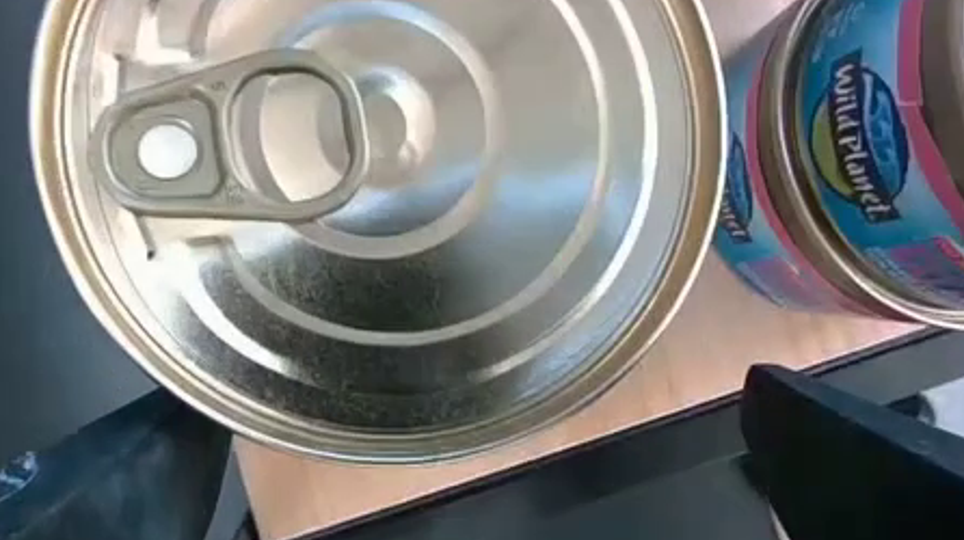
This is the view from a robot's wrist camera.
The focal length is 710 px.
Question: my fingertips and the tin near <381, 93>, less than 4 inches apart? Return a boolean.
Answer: True

